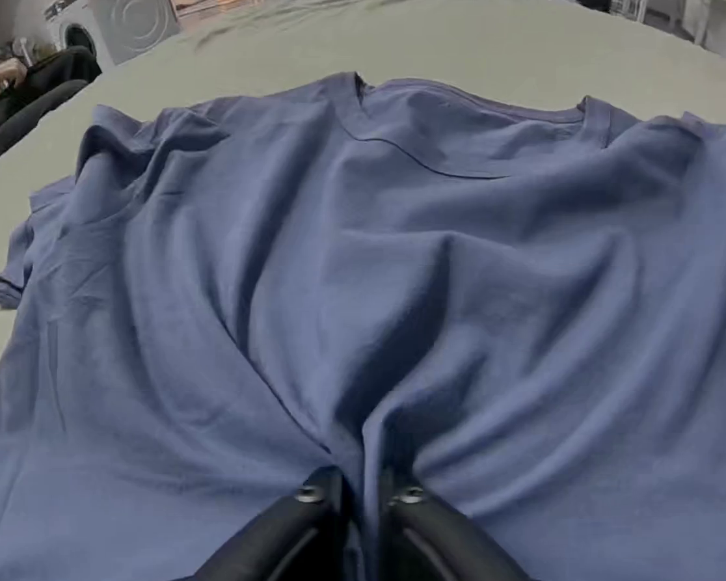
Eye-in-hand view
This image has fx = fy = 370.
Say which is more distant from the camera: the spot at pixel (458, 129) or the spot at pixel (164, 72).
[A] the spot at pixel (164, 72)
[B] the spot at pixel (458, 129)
[A] the spot at pixel (164, 72)
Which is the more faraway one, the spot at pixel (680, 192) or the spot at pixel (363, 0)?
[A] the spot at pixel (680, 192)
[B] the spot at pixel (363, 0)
[B] the spot at pixel (363, 0)
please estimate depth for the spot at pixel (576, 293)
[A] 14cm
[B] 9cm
[A] 14cm
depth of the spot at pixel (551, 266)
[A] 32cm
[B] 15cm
[B] 15cm
